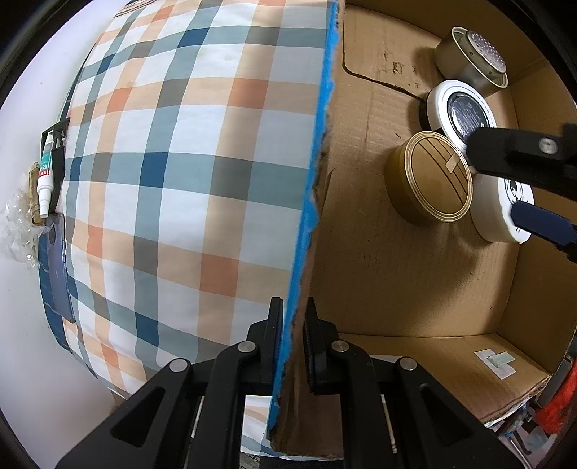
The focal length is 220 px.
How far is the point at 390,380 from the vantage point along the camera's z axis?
0.061 meters

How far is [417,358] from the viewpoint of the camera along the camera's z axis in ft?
0.417

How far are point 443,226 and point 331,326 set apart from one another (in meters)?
0.129

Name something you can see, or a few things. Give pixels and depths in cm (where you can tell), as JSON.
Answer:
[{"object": "plaid cloth", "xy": [188, 152], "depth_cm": 15.3}, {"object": "small white tube", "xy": [45, 180]}]

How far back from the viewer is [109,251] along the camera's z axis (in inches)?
6.44

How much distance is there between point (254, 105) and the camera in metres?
0.147

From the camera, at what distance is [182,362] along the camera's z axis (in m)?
0.064

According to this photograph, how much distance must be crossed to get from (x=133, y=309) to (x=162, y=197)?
11.5 cm

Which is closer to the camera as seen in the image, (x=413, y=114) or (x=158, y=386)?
(x=158, y=386)

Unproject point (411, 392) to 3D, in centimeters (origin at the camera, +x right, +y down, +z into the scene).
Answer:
(3.8, 4.6, 5.0)

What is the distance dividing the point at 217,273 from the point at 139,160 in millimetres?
126

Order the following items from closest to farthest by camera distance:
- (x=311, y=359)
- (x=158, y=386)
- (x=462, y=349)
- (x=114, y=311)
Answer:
(x=158, y=386), (x=311, y=359), (x=462, y=349), (x=114, y=311)

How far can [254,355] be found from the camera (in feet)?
0.236

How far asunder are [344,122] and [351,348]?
14.7 centimetres

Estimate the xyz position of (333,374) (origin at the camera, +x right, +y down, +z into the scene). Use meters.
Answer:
(0.015, 0.045, 0.066)

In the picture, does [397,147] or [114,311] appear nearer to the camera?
[397,147]

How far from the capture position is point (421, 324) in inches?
6.18

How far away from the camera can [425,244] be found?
0.490 ft
